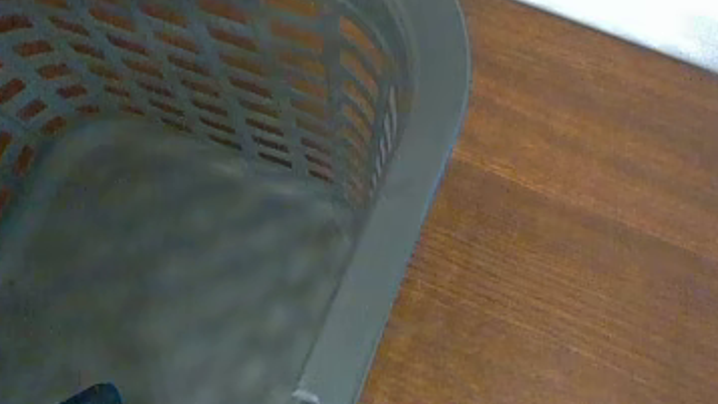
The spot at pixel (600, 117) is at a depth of 489 mm.
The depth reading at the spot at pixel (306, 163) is 435 mm.
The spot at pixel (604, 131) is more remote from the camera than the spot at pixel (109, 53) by 96 mm.
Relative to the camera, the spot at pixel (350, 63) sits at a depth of 313 mm.
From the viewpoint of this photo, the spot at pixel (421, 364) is 450 mm away.
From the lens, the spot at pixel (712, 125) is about 480 mm away.
